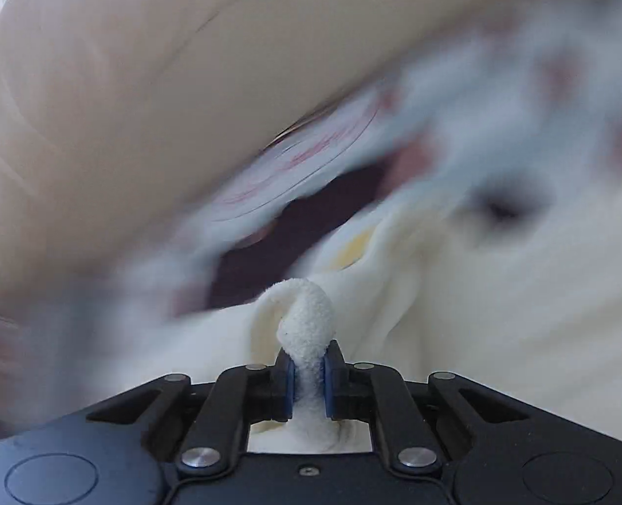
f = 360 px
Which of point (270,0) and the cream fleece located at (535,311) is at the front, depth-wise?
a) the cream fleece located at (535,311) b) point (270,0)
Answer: a)
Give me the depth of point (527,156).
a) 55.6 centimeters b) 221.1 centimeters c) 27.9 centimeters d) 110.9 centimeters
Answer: c)
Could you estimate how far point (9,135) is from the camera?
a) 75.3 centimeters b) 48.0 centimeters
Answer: b)
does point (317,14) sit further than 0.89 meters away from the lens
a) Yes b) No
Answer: b)
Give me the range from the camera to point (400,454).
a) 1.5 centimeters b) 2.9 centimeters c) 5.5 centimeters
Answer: c)
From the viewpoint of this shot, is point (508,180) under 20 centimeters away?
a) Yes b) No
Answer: b)
